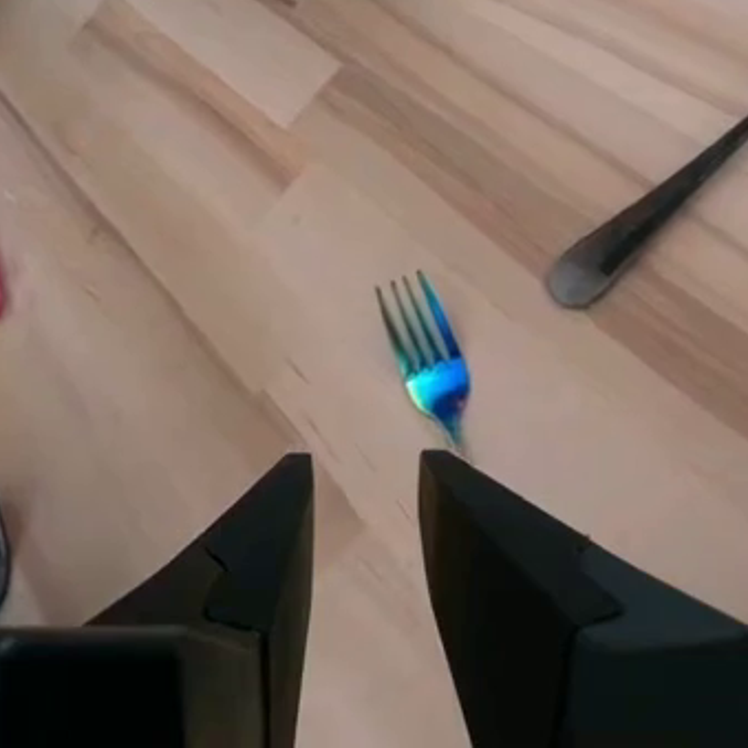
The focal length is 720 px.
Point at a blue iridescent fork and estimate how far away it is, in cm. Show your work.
Location: (431, 360)
Edges: (398, 281), (463, 443)
Size in pixels = √((463 - 398)² + (443 - 281)²) = 175 px
Physical size ≈ 7.1 cm
Depth = focal length × physical size / size in pixels = 720 × 7.1 / 175 = 29.2 cm
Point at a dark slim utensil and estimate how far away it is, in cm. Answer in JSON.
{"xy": [607, 252], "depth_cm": 25.7}
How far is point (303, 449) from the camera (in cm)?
28.9
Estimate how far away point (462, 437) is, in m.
0.26
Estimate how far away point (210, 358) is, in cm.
32.1
